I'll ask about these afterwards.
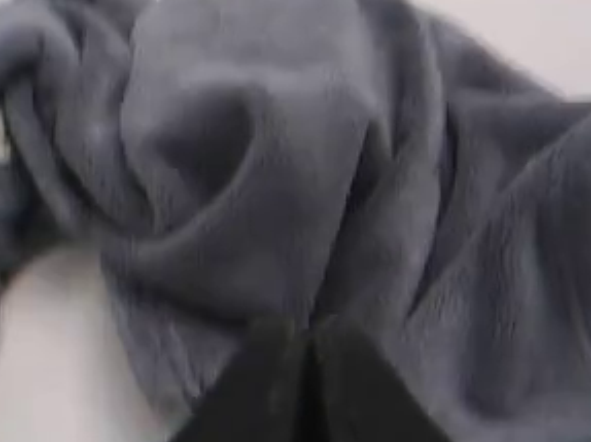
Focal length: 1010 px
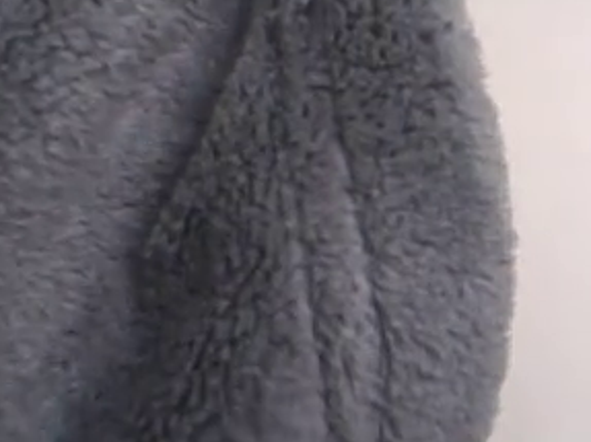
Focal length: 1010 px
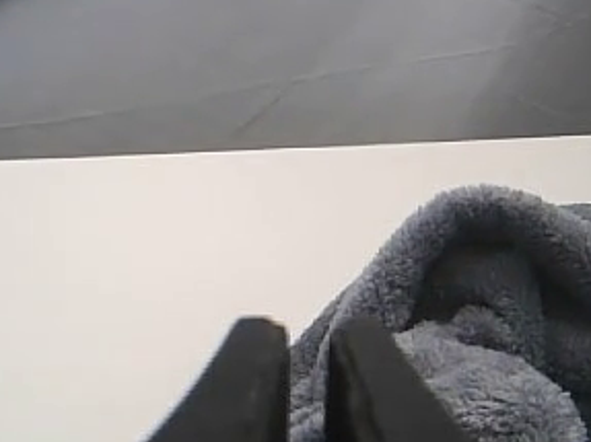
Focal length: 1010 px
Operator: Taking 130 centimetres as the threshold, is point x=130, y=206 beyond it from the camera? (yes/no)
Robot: No
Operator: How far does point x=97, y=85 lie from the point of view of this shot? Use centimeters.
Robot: 120.9 centimetres
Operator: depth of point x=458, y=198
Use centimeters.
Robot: 37.7 centimetres
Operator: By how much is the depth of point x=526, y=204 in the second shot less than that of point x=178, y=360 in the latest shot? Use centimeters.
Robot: 26.4 centimetres
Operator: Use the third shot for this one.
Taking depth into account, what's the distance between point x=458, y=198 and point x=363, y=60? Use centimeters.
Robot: 80.7 centimetres
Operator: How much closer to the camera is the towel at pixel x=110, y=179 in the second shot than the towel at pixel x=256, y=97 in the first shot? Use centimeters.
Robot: 23.7 centimetres
